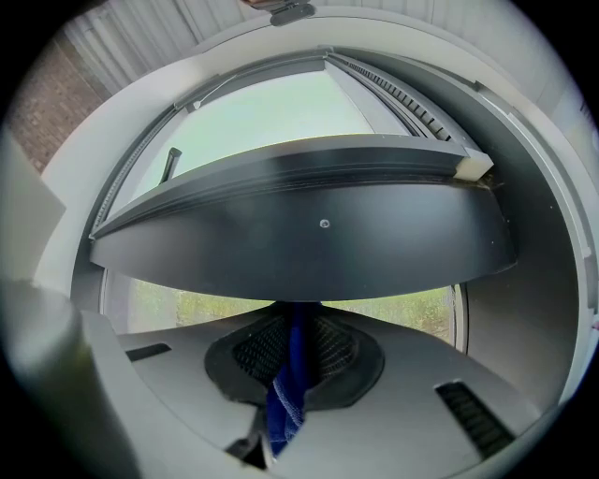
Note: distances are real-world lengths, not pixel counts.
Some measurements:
distance from the spot at pixel [190, 193] to the spot at pixel [243, 134] is roughly 23.8 cm
The z-distance from the camera to the spot at pixel [273, 125] is 23.6 cm.
In camera coordinates, the spot at pixel [331, 296] has a depth of 7.5 cm.
For the spot at pixel [383, 245] versus the spot at pixel [243, 134], the deeper object is the spot at pixel [243, 134].
As the crow flies, the spot at pixel [273, 125] to the spot at pixel [274, 270] is 29.3 cm.
The spot at pixel [190, 193] appears at a camera distance of 9.1 cm.
The distance between the lens and the spot at pixel [333, 343] is 7.3 cm.
Relative to the camera, the spot at pixel [274, 270] sits at a depth of 7.9 cm.
